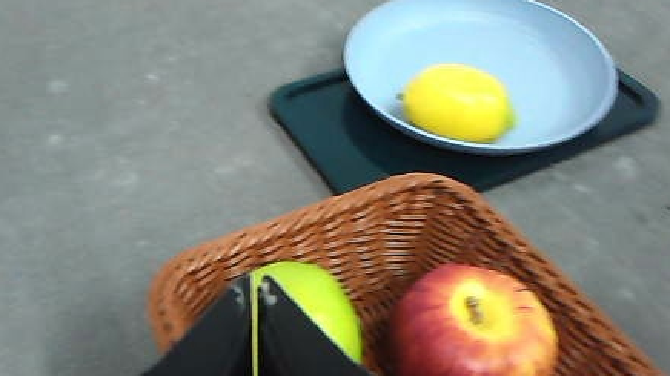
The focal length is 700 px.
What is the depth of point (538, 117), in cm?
53.7
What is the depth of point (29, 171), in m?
0.53
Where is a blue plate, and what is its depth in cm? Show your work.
Location: (558, 74)
Endpoints: (345, 59), (616, 83)
Size in the image = √((616 − 345)² + (83 − 59)²) = 272 px
Real size ≈ 20.3 cm
Depth = focal length × real size / size in the image = 700 × 20.3 / 272 = 52.2 cm
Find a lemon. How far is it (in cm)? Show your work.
Location: (452, 100)
Endpoints: (403, 103), (510, 103)
Size in the image = 510 − 403 = 107 px
Real size ≈ 7.3 cm
Depth = focal length × real size / size in the image = 700 × 7.3 / 107 = 47.8 cm
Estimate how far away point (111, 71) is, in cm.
61.9
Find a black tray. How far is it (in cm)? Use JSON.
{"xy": [351, 146], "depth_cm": 52.8}
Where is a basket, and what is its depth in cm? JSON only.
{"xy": [381, 234], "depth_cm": 41.3}
